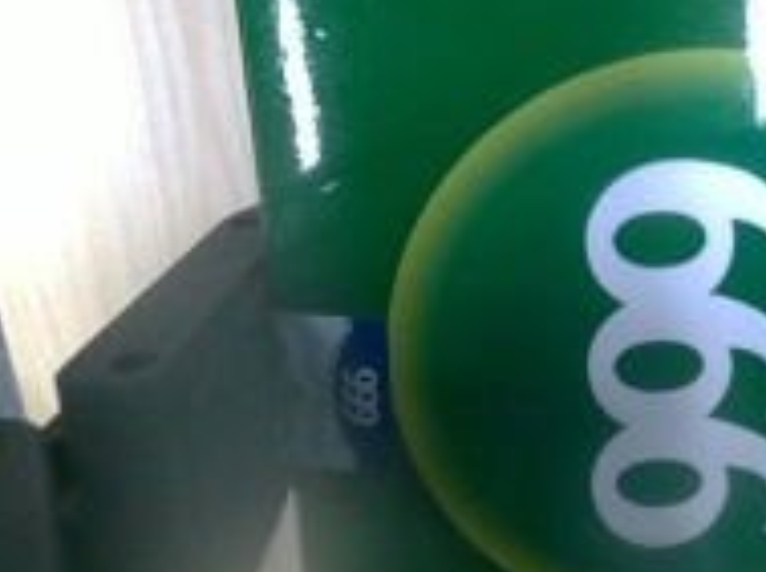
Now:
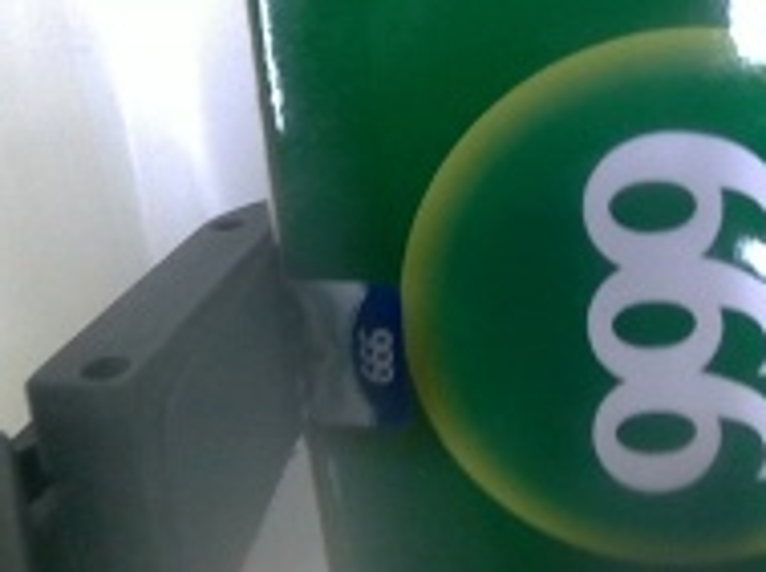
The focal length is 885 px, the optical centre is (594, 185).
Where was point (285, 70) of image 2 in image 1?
moved
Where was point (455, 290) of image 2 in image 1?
moved
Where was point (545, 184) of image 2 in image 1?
moved
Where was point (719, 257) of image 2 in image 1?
moved
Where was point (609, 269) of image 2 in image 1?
moved
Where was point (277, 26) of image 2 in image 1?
moved
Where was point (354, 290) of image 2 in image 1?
moved
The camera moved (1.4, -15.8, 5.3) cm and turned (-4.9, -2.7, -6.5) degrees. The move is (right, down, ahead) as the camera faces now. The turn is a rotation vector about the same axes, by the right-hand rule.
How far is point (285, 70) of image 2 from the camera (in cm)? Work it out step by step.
Match in image 1: it moved, so can't triangulate
Estimated depth ≈ 7.5 cm
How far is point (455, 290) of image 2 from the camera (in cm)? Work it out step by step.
Match in image 1: it moved, so can't triangulate
Estimated depth ≈ 7.9 cm
